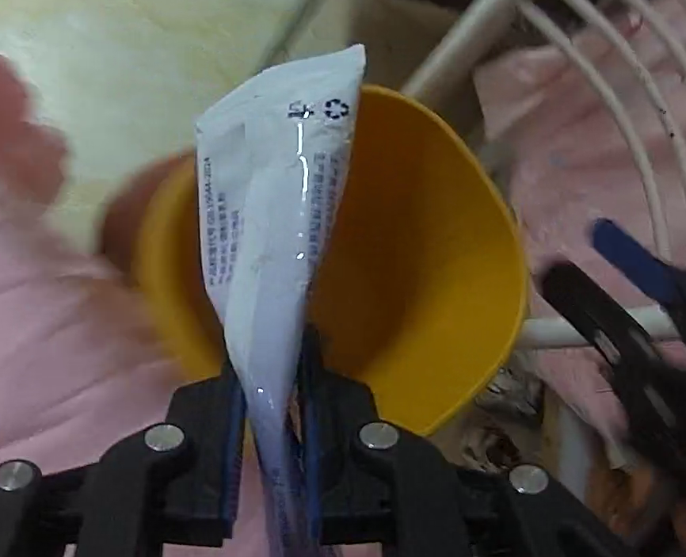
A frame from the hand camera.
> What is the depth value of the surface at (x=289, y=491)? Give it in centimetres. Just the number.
9.4
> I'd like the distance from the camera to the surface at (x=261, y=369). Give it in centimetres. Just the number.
9.6
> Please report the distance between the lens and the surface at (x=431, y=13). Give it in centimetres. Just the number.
116.4
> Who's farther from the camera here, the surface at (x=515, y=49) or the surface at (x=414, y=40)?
surface at (x=414, y=40)
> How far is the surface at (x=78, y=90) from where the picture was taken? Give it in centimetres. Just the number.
82.6
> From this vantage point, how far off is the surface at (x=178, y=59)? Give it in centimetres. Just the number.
91.1
